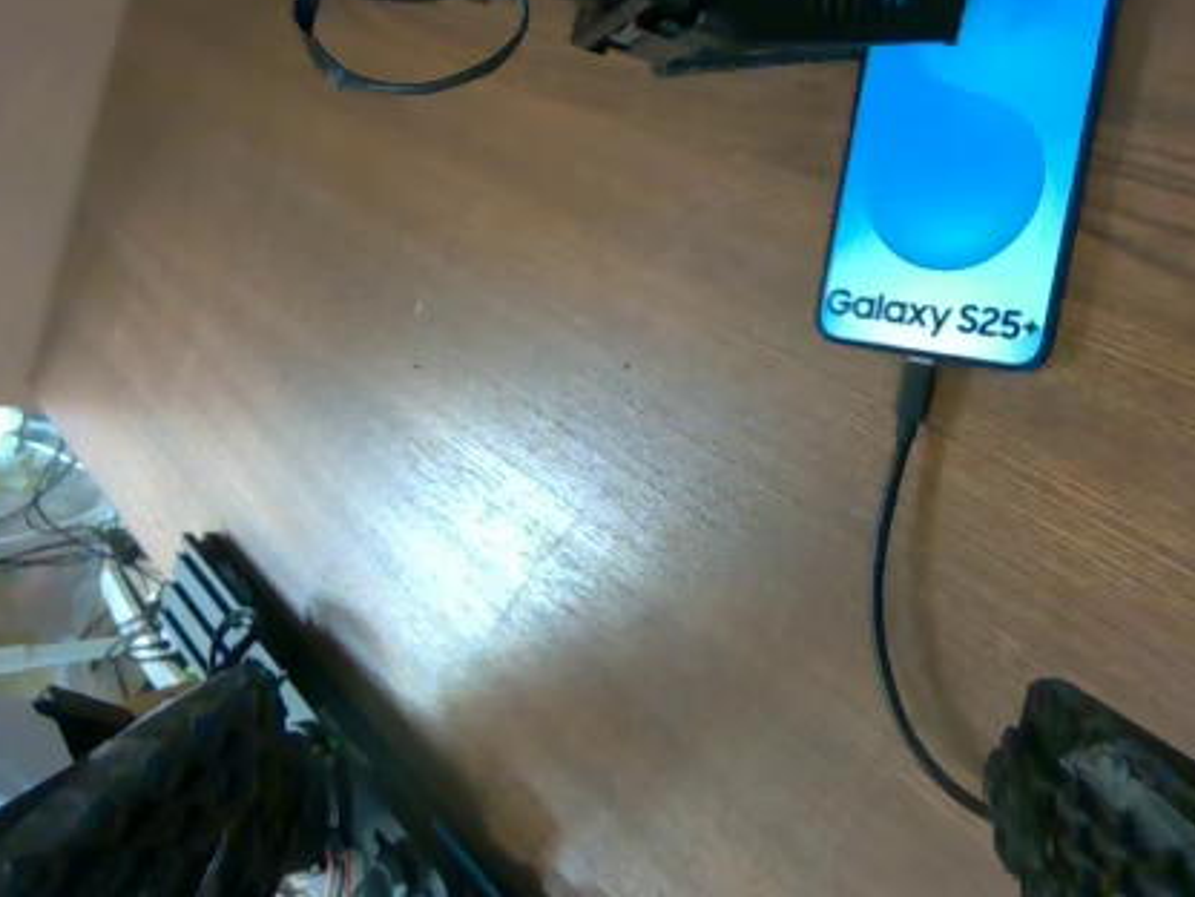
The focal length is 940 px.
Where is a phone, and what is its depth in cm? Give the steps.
Pixel: (975, 107)
Edges: (863, 79), (1089, 121)
Size in pixels = sqrt((1089 - 863)^2 + (121 - 79)^2) = 230 px
Actual size ≈ 7.5 cm
Distance = focal length * actual size / size in pixels = 940 * 7.5 / 230 = 30.7 cm
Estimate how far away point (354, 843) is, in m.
0.417
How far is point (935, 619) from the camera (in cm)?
29.3
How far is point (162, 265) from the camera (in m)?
0.656
